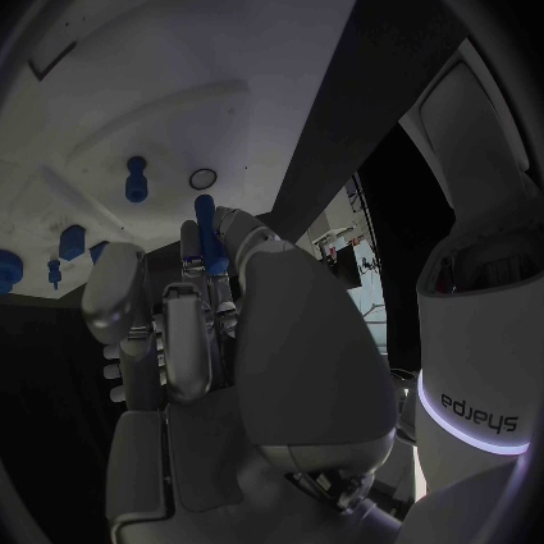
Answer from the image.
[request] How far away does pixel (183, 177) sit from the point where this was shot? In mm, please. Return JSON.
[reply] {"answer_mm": 111}
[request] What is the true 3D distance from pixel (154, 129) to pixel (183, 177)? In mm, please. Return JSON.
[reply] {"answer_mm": 45}
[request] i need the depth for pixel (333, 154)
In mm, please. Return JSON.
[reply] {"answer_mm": 165}
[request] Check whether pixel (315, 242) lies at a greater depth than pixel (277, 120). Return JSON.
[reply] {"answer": true}
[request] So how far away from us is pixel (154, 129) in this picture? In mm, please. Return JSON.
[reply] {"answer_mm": 67}
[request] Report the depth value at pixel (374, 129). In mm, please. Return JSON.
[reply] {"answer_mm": 141}
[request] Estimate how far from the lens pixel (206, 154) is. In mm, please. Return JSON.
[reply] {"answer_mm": 102}
